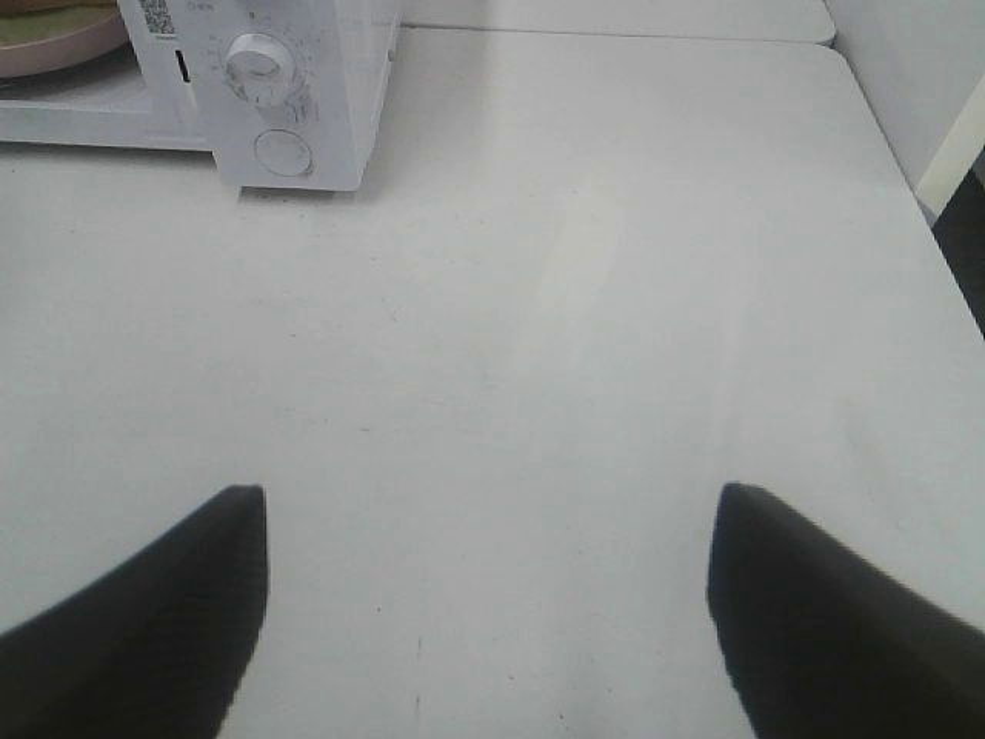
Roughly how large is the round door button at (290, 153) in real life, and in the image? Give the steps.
True size ≈ 3.4 cm
Endpoints: (256, 153), (310, 153)
Size in pixels = 310 − 256 = 54 px
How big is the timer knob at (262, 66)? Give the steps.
True size ≈ 3.9 cm
Endpoints: (236, 93), (284, 45)
Size in pixels = √((284 − 236)² + (93 − 45)²) = 68 px
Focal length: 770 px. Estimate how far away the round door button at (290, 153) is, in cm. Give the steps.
Depth = focal length × true size / size in pixels = 770 × 3.4 / 54 = 48.5 cm
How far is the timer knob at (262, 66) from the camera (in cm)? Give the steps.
Depth = focal length × true size / size in pixels = 770 × 3.9 / 68 = 44.2 cm
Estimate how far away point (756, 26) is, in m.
0.70
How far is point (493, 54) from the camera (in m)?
0.66
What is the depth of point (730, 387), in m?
0.44
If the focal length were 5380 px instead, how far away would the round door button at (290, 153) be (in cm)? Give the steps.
Depth = focal length × true size / size in pixels = 5380 × 3.4 / 54 = 338.7 cm
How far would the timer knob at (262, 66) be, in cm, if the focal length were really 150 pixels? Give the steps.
Depth = focal length × true size / size in pixels = 150 × 3.9 / 68 = 8.6 cm
